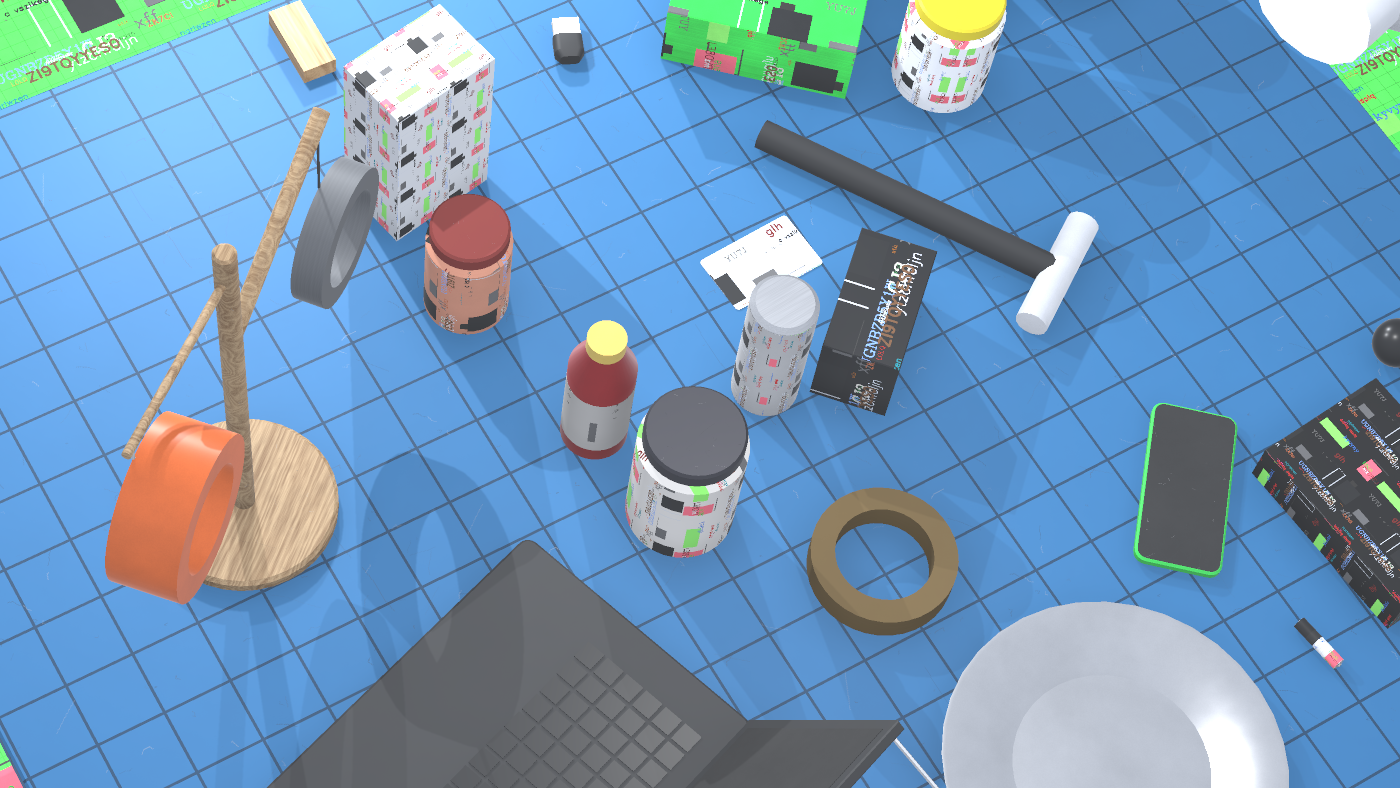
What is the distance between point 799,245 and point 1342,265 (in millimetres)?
452

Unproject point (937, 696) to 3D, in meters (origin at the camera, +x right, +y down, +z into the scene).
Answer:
(0.177, 0.226, 2.145)

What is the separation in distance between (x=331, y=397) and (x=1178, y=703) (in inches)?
27.00

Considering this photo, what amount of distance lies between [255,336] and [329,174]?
225mm

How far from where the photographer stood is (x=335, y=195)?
80.57 inches

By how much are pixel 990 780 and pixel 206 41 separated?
2.895ft

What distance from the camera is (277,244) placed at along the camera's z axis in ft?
6.416

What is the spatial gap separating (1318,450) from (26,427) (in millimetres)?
994

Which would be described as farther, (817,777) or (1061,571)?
(1061,571)

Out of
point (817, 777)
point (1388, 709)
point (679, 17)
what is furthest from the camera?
point (679, 17)

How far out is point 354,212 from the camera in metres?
2.127

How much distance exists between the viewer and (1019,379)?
2286mm

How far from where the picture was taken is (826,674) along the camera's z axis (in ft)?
7.036

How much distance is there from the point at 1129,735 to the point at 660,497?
0.395 metres

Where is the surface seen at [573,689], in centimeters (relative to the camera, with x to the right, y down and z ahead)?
(-9.3, 21.7, 210.5)

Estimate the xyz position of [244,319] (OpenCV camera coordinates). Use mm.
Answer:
(-308, -50, 1941)

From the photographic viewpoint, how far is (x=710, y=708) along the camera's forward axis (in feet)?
6.918

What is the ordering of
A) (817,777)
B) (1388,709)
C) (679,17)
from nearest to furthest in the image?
(817,777) < (1388,709) < (679,17)

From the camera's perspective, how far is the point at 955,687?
2.132m

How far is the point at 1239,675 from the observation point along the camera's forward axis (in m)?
2.161

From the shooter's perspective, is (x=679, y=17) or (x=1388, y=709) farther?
(x=679, y=17)

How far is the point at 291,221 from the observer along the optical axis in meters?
2.288
